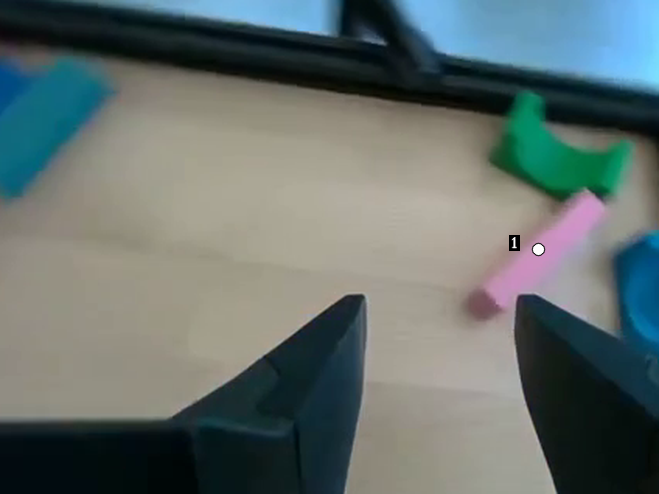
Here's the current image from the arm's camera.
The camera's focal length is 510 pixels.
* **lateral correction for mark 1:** right
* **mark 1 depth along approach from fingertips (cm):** 12.1
